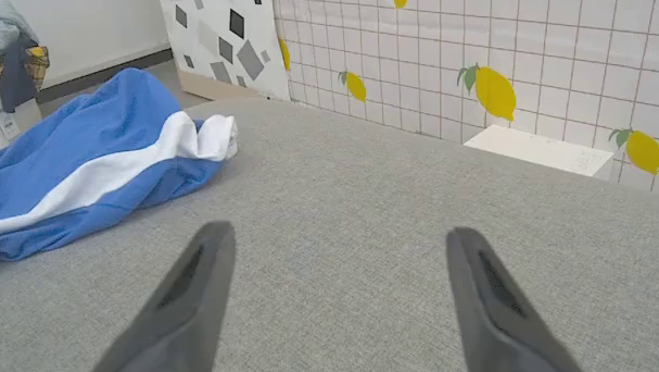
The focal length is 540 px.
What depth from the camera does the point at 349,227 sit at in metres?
0.347

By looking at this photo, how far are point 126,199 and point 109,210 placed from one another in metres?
0.014

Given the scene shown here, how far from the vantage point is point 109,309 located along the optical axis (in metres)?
0.305

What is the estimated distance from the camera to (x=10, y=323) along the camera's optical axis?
307 mm

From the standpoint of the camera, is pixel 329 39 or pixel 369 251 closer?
pixel 369 251

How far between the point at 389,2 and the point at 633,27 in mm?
429

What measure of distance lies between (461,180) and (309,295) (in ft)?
0.532

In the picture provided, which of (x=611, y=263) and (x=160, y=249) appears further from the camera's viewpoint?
(x=160, y=249)

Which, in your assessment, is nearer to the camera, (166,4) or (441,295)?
(441,295)

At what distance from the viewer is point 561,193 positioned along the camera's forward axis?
0.371m

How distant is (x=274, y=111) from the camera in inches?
23.06

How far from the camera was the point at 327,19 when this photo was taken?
1146mm

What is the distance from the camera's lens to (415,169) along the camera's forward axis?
415 millimetres

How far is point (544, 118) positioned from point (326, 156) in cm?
58.3

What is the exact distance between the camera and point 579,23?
79.7 centimetres

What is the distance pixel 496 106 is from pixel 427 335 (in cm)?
76.7

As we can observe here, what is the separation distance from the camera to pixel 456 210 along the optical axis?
0.354m

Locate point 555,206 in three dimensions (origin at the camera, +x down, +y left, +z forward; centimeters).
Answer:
(1.3, -14.8, 35.3)

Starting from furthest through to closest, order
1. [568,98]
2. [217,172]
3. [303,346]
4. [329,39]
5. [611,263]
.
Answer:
[329,39], [568,98], [217,172], [611,263], [303,346]

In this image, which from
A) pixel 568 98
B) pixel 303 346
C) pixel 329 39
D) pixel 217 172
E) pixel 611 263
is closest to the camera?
pixel 303 346

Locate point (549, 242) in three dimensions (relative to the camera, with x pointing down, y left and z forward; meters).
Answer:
(0.033, -0.128, 0.315)

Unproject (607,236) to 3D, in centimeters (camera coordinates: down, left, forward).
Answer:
(3.0, -16.4, 31.8)

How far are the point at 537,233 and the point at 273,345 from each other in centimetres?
17.2
